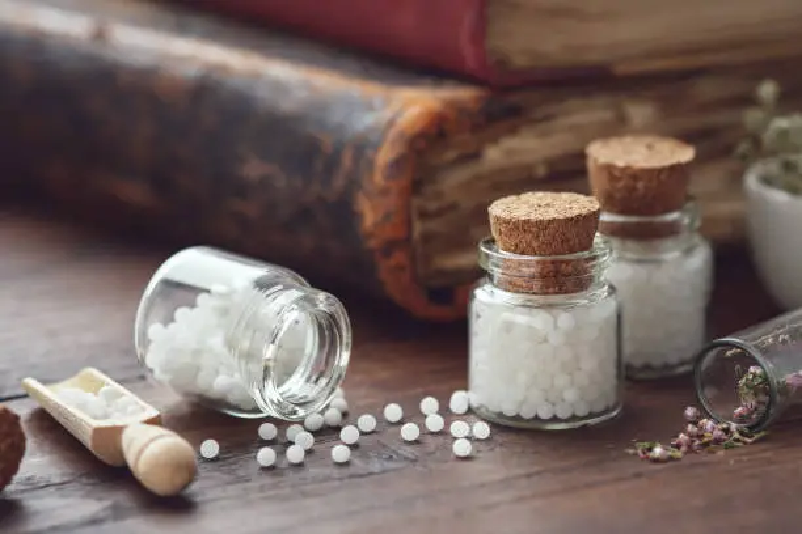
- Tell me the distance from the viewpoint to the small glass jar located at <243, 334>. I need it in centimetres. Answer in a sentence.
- The estimated depth of the small glass jar located at <243, 334> from the camera is 44.7 cm.
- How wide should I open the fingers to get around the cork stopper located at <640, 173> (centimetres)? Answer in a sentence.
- The breadth of the cork stopper located at <640, 173> is about 2.1 cm.
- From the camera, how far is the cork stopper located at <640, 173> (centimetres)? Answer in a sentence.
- The cork stopper located at <640, 173> sits 46.6 cm from the camera.
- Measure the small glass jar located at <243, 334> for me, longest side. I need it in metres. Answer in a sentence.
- The physical length of the small glass jar located at <243, 334> comes to roughly 0.044 m.
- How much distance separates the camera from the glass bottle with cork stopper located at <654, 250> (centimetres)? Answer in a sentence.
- Measured from the camera, the glass bottle with cork stopper located at <654, 250> is 47.3 cm away.
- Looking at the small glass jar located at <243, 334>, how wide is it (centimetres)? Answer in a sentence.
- The real width of the small glass jar located at <243, 334> is roughly 3.1 cm.
